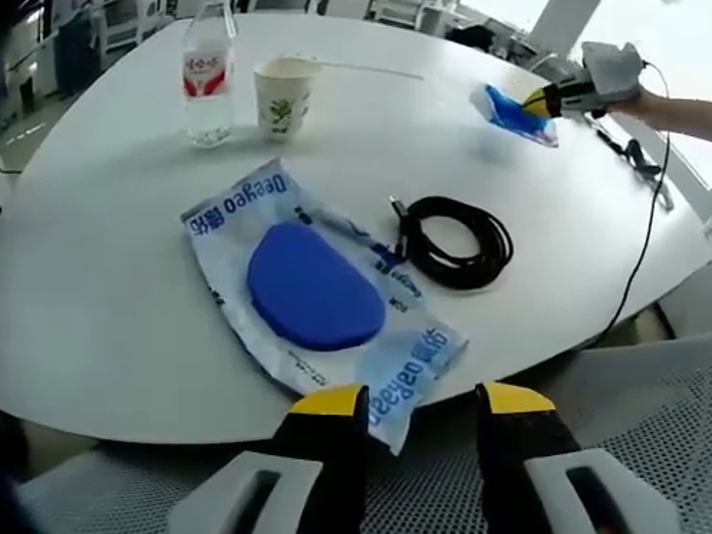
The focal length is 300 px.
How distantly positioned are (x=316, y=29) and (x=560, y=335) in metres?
0.891

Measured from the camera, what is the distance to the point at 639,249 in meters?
0.360

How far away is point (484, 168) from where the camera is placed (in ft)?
1.194

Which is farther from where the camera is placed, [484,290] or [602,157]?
[602,157]

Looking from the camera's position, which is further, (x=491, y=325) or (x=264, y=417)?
(x=491, y=325)

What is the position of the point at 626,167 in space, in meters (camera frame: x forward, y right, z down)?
(0.630, 0.829, -0.318)

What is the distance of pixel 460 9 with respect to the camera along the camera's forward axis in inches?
107.12

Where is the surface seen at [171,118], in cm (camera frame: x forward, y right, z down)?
(31.0, -25.3, -18.6)

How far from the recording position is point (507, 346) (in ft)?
0.705

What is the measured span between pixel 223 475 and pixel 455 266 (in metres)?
0.229

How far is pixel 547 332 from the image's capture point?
0.750ft

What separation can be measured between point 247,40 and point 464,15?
3774 mm

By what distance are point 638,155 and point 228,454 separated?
4.156 feet

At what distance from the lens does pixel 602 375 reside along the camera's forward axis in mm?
160

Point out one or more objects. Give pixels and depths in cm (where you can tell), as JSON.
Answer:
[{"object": "water bottle", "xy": [208, 76]}, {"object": "grey mesh chair", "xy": [642, 392]}, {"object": "coiled black cable", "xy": [455, 241]}, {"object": "clear printed bag", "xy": [409, 366]}, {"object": "paper cup", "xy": [286, 95], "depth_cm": 25.9}, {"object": "packet", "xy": [513, 115], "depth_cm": 35.5}]

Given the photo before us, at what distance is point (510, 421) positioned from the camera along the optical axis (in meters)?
0.080

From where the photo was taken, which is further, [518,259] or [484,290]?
[518,259]

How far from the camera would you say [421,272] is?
243 millimetres
